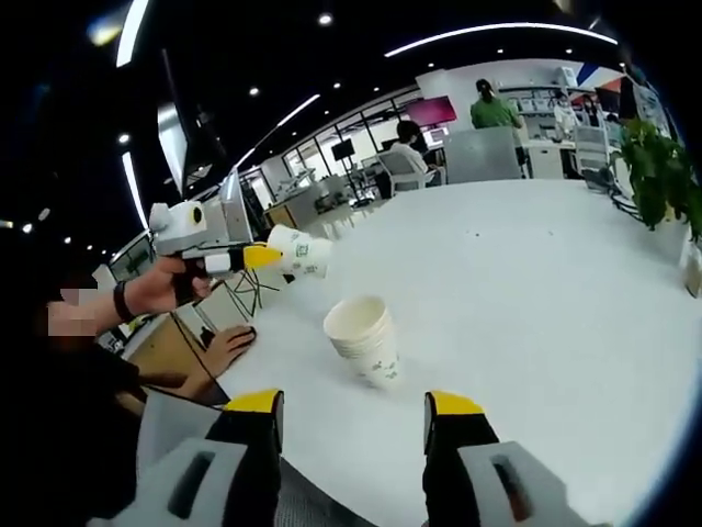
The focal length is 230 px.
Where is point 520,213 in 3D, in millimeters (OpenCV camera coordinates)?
(490, -199, 522)

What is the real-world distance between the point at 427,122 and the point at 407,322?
2.790 metres

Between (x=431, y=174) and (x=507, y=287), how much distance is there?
192.2cm

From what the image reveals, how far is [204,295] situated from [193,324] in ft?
7.105

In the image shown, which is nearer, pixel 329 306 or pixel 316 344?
pixel 316 344

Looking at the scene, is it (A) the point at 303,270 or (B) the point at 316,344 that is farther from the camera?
(B) the point at 316,344

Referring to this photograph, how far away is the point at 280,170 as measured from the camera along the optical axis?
5.769 metres

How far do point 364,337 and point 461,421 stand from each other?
0.522ft

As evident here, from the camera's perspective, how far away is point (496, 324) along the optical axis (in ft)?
0.941

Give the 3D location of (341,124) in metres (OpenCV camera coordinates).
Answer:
(-0.272, -3.858, 4.722)

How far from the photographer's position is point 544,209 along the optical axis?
0.487 meters

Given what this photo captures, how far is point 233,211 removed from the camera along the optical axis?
641 millimetres

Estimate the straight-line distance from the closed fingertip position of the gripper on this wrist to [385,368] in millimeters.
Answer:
142

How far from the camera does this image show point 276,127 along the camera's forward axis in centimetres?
417.6

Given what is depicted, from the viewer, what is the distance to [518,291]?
1.031ft

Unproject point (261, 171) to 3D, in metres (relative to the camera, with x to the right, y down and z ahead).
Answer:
(-2.555, -3.076, 5.591)

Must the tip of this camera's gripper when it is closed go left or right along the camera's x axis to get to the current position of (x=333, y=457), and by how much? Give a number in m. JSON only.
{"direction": "left", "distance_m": 0.034}

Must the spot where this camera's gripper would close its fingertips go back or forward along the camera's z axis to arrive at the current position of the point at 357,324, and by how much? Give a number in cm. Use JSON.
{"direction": "forward", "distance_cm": 14.8}

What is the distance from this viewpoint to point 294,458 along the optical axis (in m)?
0.225

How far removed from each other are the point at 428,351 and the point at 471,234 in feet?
1.232

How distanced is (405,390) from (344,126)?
5.927 meters

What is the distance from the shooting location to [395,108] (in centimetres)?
387.8

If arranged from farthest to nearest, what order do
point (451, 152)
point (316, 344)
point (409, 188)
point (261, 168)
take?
point (261, 168), point (409, 188), point (451, 152), point (316, 344)

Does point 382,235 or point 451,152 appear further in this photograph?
point 451,152

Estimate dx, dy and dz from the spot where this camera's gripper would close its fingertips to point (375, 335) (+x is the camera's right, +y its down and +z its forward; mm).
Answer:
(12, 0, 103)

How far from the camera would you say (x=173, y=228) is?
228mm

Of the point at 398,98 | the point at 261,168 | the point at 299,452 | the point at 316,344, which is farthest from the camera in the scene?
the point at 261,168
